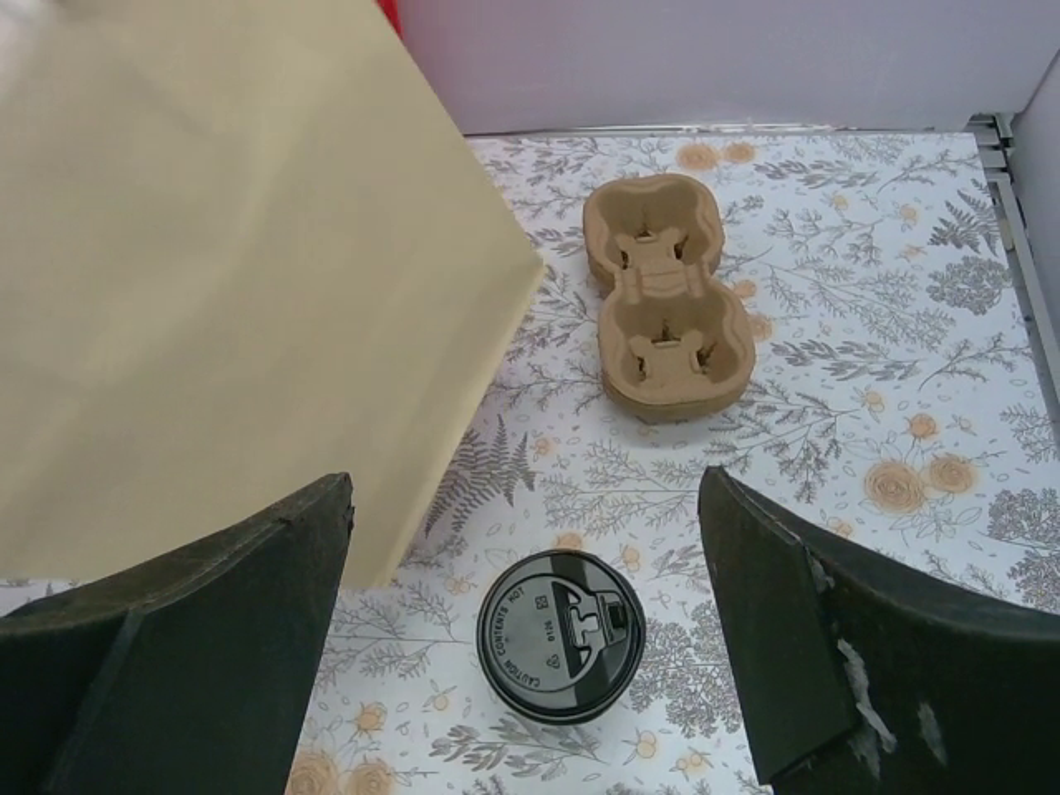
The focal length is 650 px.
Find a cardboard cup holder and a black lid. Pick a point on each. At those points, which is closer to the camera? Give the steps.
Cardboard cup holder: at (674, 327), depth: about 50.1 cm
Black lid: at (560, 620), depth: about 34.3 cm
Depths: 34.3 < 50.1
Closer to the camera: black lid
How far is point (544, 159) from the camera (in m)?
0.653
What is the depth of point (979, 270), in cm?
52.9
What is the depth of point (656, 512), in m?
0.468
